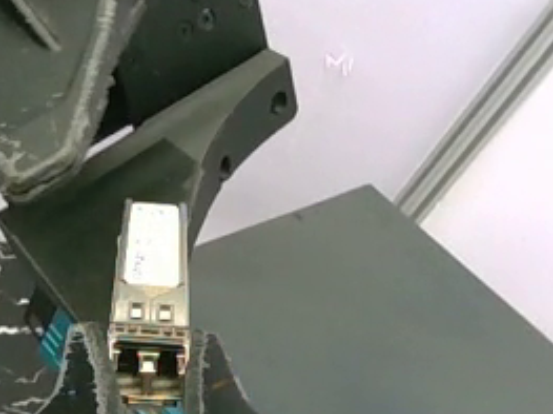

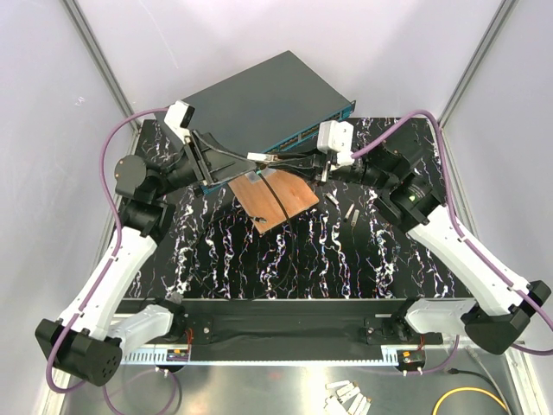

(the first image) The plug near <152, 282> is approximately 0.013 meters in width.
